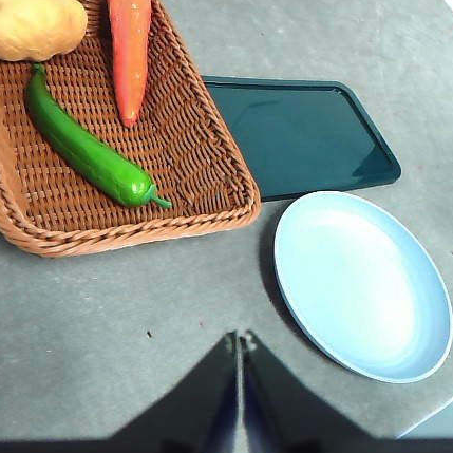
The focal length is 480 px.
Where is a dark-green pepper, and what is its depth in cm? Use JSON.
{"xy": [86, 153], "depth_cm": 36.4}
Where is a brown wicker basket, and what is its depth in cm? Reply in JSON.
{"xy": [10, 207], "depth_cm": 28.7}
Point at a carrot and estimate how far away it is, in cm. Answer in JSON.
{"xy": [131, 55], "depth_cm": 42.8}
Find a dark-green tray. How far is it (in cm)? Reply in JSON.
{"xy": [301, 133], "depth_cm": 55.3}
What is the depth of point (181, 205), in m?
0.41
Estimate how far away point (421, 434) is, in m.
0.42
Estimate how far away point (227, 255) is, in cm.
42.4
